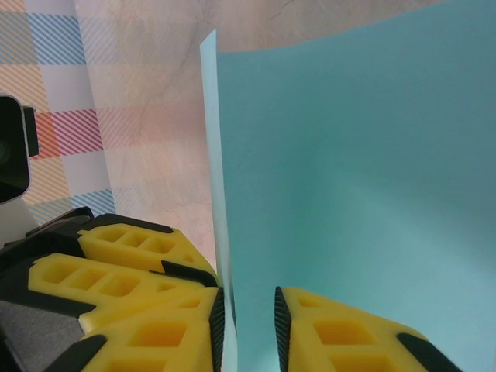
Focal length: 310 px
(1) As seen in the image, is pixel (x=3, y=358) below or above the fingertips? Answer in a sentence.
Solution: In the image, pixel (x=3, y=358) is below the fingertips.
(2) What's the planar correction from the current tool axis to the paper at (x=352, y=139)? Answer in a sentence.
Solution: The alignment correction needed for the paper at (x=352, y=139) in the gripper's frame is 39 mm to the right and 38 mm up.
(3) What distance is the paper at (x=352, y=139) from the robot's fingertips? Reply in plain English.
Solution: Straight-line range from the fingertips to the paper at (x=352, y=139): 70 mm.
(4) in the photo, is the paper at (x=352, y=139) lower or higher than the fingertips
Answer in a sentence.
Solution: The paper at (x=352, y=139) is higher in the photo.
